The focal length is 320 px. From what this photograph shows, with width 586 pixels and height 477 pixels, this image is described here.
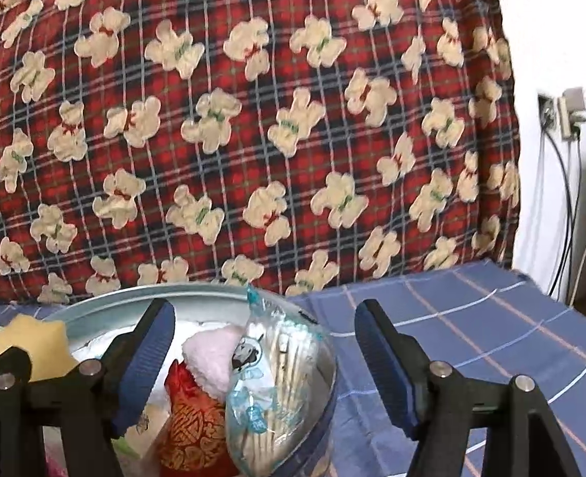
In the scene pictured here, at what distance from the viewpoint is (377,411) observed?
219mm

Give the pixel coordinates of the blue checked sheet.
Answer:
(491, 329)

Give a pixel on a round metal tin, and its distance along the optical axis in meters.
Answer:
(329,377), 0.175 meters

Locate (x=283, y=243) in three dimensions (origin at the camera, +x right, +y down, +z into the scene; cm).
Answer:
(-1.3, 0.7, 42.0)

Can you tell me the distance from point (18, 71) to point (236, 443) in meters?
0.474

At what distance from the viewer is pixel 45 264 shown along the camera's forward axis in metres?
0.346

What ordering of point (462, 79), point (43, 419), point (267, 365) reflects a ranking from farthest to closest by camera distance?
point (462, 79) > point (267, 365) > point (43, 419)

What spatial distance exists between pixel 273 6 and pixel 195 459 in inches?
18.20

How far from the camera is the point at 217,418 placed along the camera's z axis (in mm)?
162

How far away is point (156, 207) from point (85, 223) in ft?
0.338

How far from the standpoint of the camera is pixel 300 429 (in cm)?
13.3

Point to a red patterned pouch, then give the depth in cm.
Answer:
(195, 432), 15.8 cm

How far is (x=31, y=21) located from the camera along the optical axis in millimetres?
241

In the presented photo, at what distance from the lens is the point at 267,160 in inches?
15.22

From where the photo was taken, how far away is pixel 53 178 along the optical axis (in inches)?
12.40

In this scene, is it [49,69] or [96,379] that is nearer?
[96,379]

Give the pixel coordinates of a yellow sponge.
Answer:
(28, 347)

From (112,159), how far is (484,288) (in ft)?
1.716

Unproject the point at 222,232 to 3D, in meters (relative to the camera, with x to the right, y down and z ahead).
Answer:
(-0.090, -0.008, 0.401)

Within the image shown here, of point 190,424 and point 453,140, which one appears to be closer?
point 190,424

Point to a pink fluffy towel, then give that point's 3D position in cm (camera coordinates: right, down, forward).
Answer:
(211, 355), at (-5.0, 7.3, 18.4)

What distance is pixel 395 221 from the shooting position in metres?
0.439
